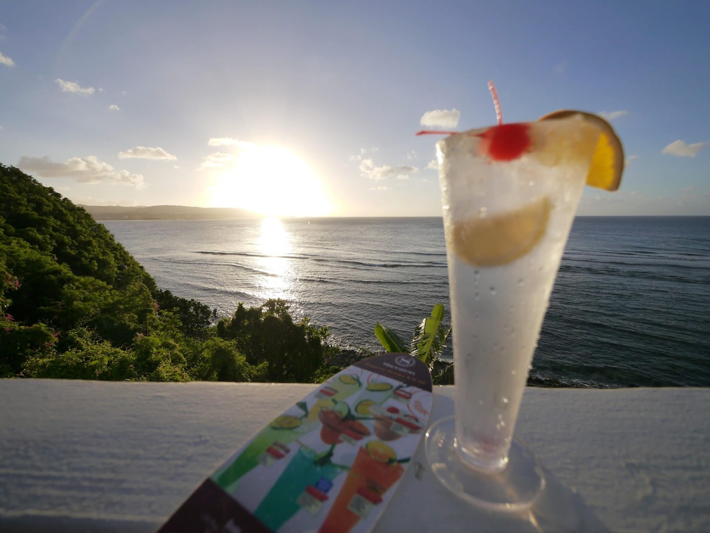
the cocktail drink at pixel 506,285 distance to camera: 201 millimetres.
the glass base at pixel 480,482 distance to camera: 212 millimetres.
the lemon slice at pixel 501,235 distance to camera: 198 millimetres.
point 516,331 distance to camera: 206 millimetres.
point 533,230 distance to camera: 195 millimetres.
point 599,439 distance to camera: 238 millimetres.
